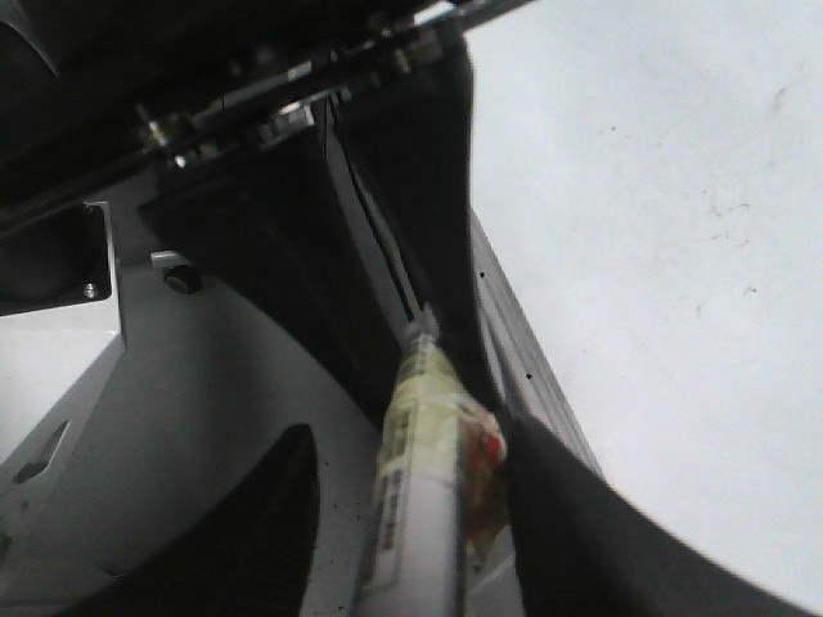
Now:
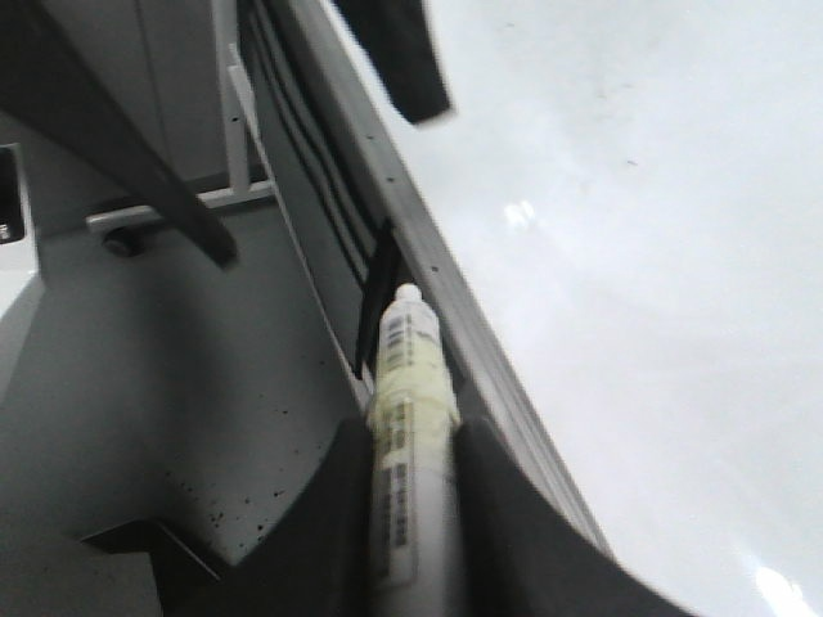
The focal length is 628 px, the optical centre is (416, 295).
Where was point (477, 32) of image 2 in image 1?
[581, 134]
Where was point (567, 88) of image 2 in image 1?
[678, 200]
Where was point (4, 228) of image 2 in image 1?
[90, 287]
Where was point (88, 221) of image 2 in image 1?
[152, 257]
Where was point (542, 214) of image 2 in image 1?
[645, 329]
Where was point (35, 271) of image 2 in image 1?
[117, 332]
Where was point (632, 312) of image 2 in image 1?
[746, 451]
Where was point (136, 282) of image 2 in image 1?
[192, 318]
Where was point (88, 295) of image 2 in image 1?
[145, 328]
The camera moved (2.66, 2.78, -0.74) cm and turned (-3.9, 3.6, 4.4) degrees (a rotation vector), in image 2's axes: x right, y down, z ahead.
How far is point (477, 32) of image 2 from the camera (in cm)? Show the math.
In image 1: (581, 134)
Lens distortion: small
Without the rotation = (581, 134) rotated by (3.9, -3.6, -4.4) degrees = (528, 79)
Parallax in x = 528 - 477 = 51 px
Pixels from centre = 528 - 416 = 112 px
Depth = (focal length * move right - pixels from centre * move ahead) / parallax = (628 * 2.66 - 112 * (-0.74)) / 51 = (1670.48 - (-82.88)) / 51 = 1753.36 / 51 = 34.4 cm
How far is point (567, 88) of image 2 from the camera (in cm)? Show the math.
In image 1: (678, 200)
Lens distortion: small
Without the rotation = (678, 200) rotated by (3.9, -3.6, -4.4) degrees = (626, 140)
Parallax in x = 626 - 567 = 59 px
Pixels from centre = 626 - 416 = 210 px
Depth = (focal length * move right - pixels from centre * move ahead) / parallax = (628 * 2.66 - 210 * (-0.74)) / 59 = (1670.48 - (-155.4)) / 59 = 1825.88 / 59 = 30.9 cm
